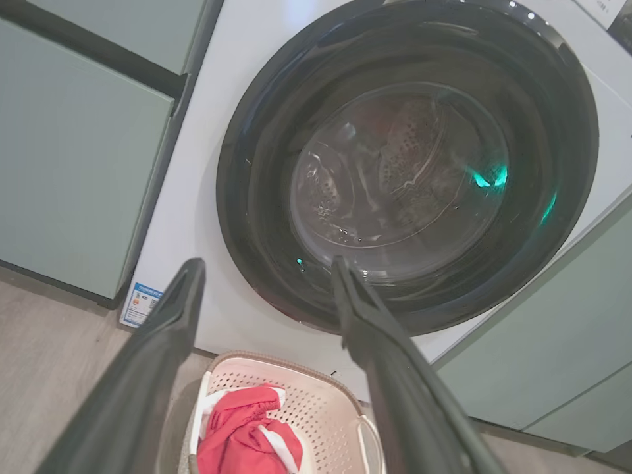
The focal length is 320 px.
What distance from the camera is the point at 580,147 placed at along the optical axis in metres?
0.421

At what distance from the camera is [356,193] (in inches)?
19.85

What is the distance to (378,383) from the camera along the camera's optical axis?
78mm

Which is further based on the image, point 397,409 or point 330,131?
point 330,131

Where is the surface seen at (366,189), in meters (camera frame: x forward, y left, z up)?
(0.502, -0.074, 0.072)

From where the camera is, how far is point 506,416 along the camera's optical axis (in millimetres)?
863

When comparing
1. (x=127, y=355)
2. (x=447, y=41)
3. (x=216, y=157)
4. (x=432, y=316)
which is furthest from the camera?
(x=432, y=316)

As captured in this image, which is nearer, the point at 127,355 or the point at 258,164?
the point at 127,355

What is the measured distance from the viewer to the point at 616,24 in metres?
0.385

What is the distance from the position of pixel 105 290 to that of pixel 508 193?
0.666 metres

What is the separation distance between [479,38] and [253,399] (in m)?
0.570

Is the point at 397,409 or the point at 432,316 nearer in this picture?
the point at 397,409

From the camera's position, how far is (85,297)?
623 mm

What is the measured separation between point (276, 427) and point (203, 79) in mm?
509

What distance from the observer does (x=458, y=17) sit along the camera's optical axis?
1.108 feet

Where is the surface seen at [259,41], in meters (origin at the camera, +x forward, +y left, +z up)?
(0.353, 0.064, 0.221)

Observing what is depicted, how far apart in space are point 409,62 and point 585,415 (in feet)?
3.360

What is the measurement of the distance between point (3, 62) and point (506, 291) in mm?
755

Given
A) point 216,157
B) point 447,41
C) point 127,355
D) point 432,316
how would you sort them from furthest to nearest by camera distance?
1. point 432,316
2. point 216,157
3. point 447,41
4. point 127,355

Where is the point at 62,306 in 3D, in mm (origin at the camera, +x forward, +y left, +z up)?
(590, 506, -141)

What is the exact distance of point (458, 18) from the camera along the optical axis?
1.111ft

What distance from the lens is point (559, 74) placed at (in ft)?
1.228

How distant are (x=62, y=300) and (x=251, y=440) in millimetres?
469
